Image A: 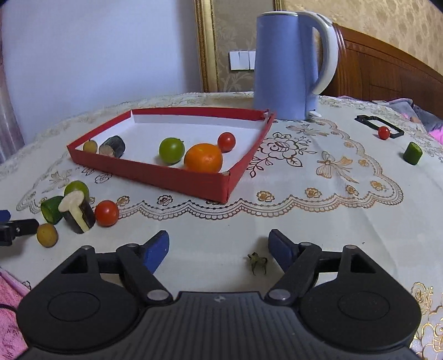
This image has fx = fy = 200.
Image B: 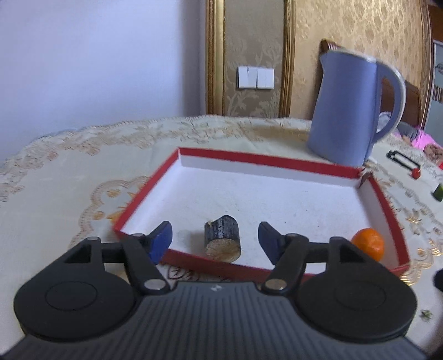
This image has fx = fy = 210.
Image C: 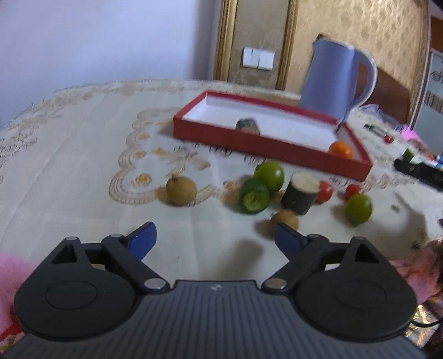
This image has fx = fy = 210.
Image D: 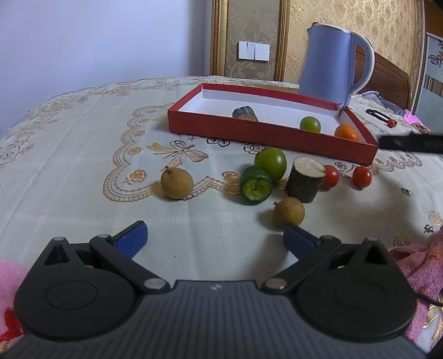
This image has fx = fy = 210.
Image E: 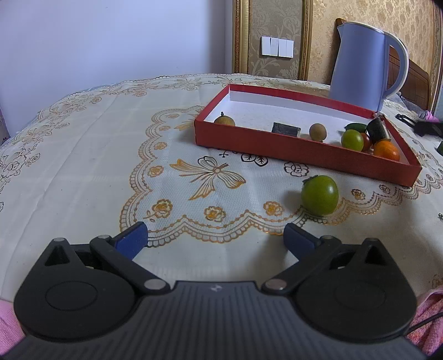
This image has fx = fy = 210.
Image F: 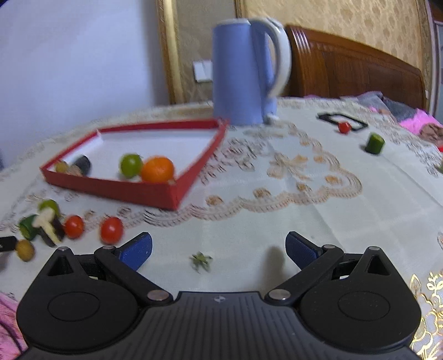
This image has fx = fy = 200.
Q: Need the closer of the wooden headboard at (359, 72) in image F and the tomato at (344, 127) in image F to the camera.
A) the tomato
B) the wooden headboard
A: A
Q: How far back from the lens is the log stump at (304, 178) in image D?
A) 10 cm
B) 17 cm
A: B
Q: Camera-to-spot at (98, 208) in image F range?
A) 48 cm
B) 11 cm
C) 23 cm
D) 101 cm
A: C
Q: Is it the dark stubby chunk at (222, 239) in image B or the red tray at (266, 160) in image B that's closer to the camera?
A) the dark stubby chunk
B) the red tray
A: A
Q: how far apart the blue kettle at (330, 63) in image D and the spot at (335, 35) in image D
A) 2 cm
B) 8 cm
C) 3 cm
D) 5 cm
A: B
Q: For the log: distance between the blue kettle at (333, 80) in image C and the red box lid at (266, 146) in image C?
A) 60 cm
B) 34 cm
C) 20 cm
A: B
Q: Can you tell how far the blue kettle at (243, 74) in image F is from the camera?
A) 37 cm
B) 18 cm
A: A
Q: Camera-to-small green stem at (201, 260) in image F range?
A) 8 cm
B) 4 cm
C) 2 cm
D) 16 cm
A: D
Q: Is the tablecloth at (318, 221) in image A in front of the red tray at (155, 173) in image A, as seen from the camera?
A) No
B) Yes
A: B
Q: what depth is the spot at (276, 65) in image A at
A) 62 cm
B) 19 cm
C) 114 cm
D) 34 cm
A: D
